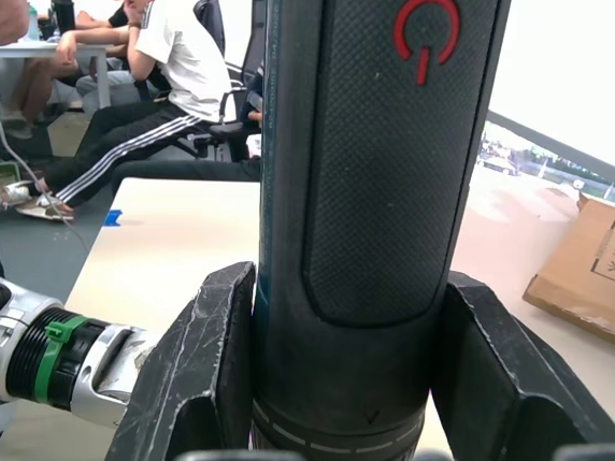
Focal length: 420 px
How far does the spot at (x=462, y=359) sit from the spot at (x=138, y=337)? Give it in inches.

9 inches.

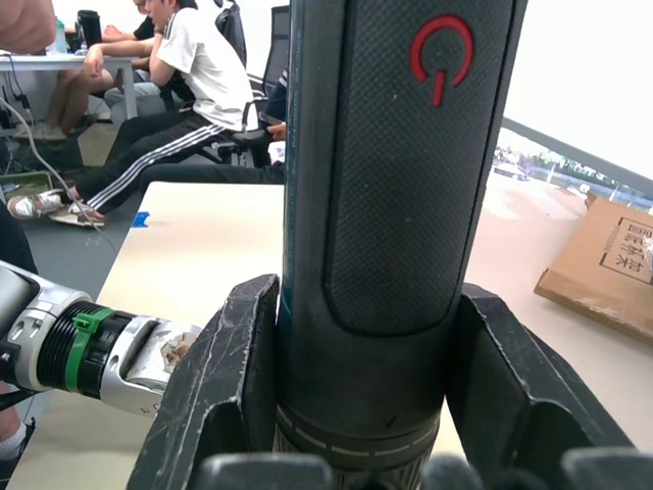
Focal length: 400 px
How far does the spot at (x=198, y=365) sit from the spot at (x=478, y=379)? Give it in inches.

2 inches.

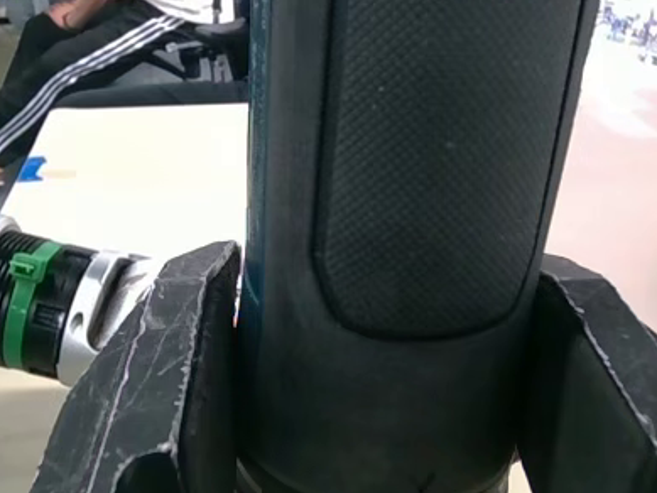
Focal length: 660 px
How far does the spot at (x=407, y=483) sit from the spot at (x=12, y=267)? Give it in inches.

9 inches.

